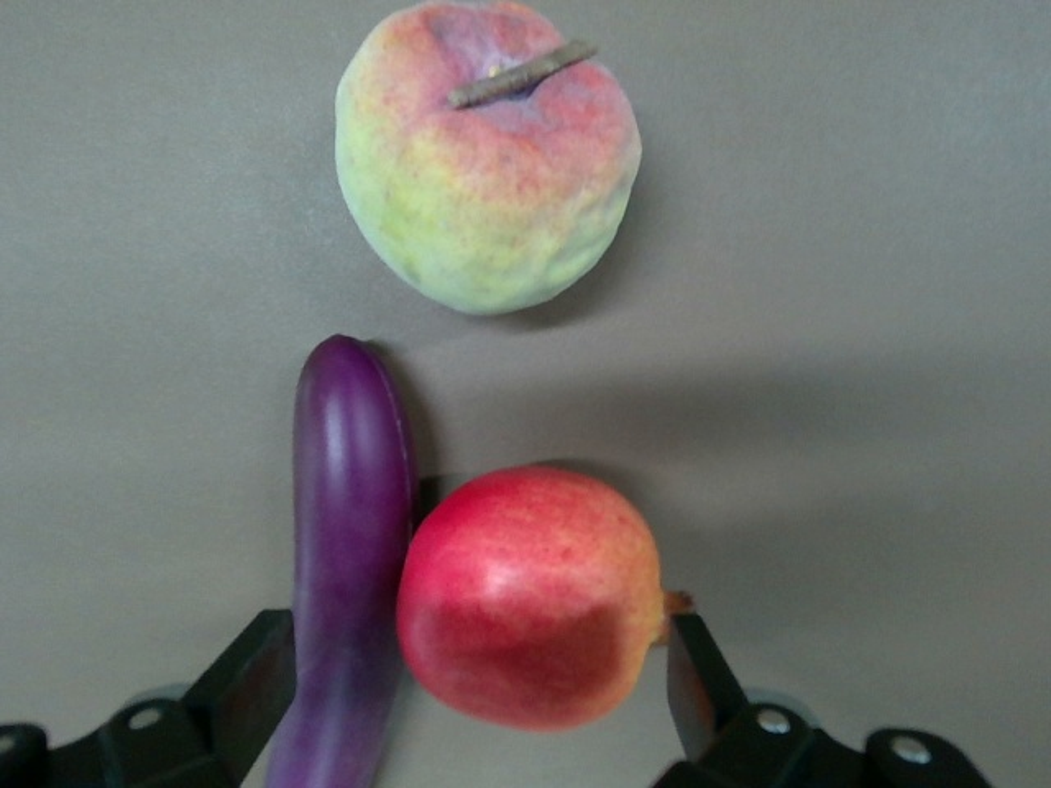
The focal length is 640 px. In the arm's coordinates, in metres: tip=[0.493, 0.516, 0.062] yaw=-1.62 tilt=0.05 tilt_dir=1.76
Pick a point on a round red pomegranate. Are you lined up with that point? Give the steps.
Round red pomegranate: pixel (531, 598)
Going straight down, the gripper lands at: (487, 627)
Error right in the picture ≈ 0.011 m
Error up in the picture ≈ 0.011 m
Picture right, in the arm's axes = (cos(yaw), sin(yaw)) = (cos(-1.62), sin(-1.62)) = (-0.049, -0.999)
Picture up, in the arm's axes = (-sin(yaw), cos(yaw)) = (0.999, -0.049)
Move = error right × picture right + error up × picture up = 0.011 × (-0.049, -0.999) + 0.011 × (0.999, -0.049) = (0.010, -0.012) m
Target = tip + move = (0.493, 0.516) + (0.010, -0.012) = (0.503, 0.504) m
Length of the move = √(0.010² + (-0.012)²) = 0.016 m
Lined up (within 0.02 m)? 0.016 < 0.02, so yes
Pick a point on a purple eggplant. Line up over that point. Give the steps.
Purple eggplant: pixel (355, 467)
Going straight down, the gripper lands at: (487, 627)
Error right in the picture ≈ -0.041 m
Error up in the picture ≈ 0.037 m
Picture right, in the arm's axes = (cos(yaw), sin(yaw)) = (cos(-1.62), sin(-1.62)) = (-0.049, -0.999)
Picture up, in the arm's axes = (-sin(yaw), cos(yaw)) = (0.999, -0.049)
Move = error right × picture right + error up × picture up = -0.041 × (-0.049, -0.999) + 0.037 × (0.999, -0.049) = (0.039, 0.039) m
Target = tip + move = (0.493, 0.516) + (0.039, 0.039) = (0.532, 0.555) m
Length of the move = √(0.039² + 0.039²) = 0.055 m
Lined up already (within 0.02 m)? 0.055 ≥ 0.02, so no
